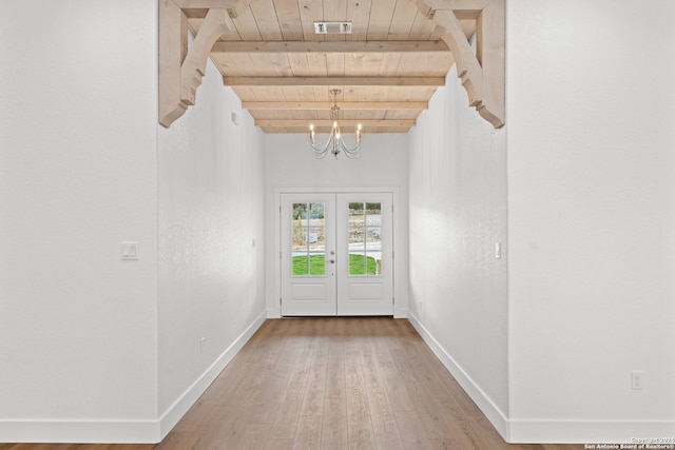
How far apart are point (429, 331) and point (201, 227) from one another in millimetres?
2931

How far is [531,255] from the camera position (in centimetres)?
291

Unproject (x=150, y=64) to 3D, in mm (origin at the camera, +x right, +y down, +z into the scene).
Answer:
(-1158, -992, 2922)

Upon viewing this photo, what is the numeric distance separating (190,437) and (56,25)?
8.93ft

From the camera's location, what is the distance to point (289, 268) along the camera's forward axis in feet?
24.2

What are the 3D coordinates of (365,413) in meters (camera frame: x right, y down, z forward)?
(0.20, 1.34, 3.36)

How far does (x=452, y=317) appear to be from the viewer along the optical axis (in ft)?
14.2

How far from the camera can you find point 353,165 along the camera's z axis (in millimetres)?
7371

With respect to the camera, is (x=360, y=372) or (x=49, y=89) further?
(x=360, y=372)

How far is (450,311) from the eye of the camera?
4.43 metres

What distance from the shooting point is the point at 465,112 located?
13.0 ft

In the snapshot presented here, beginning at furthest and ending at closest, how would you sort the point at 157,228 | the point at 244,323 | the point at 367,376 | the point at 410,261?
the point at 410,261
the point at 244,323
the point at 367,376
the point at 157,228

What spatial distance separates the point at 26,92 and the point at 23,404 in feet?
6.38

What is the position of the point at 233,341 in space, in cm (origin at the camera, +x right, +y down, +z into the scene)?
(-109, 123, 497)

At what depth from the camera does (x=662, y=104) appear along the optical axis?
2.90 meters

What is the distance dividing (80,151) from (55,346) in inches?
48.0

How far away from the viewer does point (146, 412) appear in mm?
2914

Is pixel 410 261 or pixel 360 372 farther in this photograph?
pixel 410 261

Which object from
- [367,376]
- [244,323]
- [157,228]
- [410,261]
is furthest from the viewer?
[410,261]

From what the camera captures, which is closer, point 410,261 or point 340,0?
point 340,0

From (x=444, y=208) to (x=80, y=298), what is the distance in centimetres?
327

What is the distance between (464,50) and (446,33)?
157mm

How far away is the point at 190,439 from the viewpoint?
2.94 m
